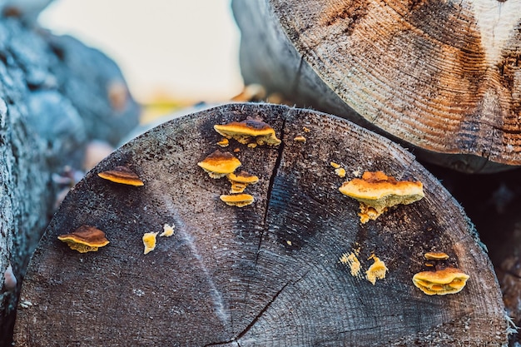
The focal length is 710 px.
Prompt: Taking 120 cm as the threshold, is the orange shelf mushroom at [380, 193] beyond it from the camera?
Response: No.

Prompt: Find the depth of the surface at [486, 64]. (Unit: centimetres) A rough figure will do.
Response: Roughly 51 cm from the viewpoint.

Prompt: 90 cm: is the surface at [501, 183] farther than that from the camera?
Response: No.

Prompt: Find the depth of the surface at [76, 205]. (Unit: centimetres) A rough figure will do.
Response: It's roughly 50 cm from the lens.

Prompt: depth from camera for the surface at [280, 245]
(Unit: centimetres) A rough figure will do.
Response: Depth: 50 cm.

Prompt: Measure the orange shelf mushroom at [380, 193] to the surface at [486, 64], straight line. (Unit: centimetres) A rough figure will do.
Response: Estimated: 12 cm.

